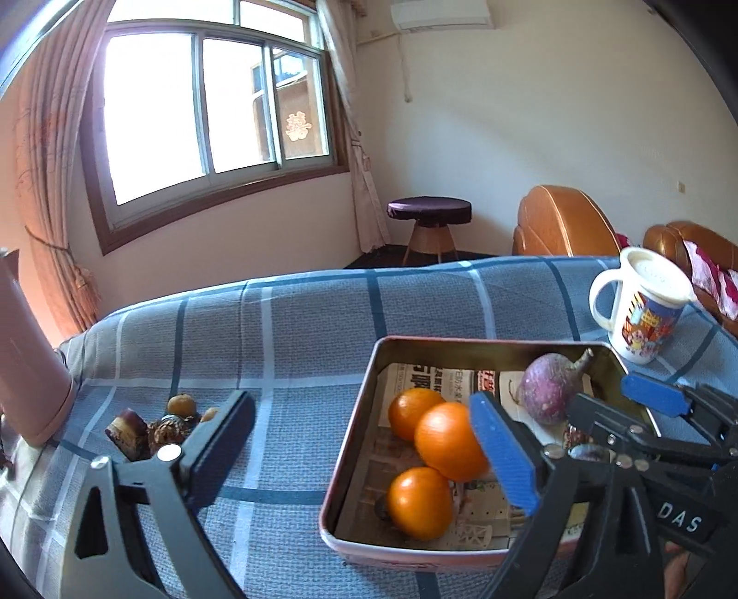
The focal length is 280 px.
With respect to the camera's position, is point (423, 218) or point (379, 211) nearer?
point (423, 218)

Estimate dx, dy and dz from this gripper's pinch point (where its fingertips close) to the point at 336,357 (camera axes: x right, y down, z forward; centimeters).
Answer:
(-2.2, 0.3, 11.6)

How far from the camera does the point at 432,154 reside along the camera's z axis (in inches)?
78.36

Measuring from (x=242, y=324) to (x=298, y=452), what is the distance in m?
0.14

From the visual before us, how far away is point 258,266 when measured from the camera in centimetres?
142.9

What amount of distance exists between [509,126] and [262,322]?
235.4cm

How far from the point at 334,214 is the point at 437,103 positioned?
127.2 centimetres

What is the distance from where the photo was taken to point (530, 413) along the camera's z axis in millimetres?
165

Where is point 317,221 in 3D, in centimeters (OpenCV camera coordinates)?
(-29.3, -63.3, 182.4)

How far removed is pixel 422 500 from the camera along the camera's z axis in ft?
0.37

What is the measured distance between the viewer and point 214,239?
1.15m

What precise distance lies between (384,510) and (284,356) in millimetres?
159

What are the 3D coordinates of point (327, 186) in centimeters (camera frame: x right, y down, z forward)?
(-23.7, -90.8, 184.0)

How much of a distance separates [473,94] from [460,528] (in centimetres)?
249.2

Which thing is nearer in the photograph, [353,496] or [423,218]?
[353,496]

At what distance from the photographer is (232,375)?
237mm

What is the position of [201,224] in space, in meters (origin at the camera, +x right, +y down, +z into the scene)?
(-0.707, -0.406, 1.067)

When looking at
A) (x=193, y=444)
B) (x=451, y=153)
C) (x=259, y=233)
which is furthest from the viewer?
(x=451, y=153)

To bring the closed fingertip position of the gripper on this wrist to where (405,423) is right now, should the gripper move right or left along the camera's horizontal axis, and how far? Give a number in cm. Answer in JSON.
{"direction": "right", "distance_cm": 2.8}

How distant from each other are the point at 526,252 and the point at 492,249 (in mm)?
729

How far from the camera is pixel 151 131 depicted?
0.76m

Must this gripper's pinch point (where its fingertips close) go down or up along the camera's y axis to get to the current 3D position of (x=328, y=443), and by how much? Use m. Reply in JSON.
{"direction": "down", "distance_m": 0.056}

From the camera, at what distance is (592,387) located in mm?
180

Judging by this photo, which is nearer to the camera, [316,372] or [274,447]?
[274,447]

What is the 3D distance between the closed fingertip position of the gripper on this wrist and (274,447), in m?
0.10

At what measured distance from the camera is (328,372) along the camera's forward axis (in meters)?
0.24

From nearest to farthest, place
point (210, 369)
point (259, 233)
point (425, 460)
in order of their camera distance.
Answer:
point (425, 460) → point (210, 369) → point (259, 233)
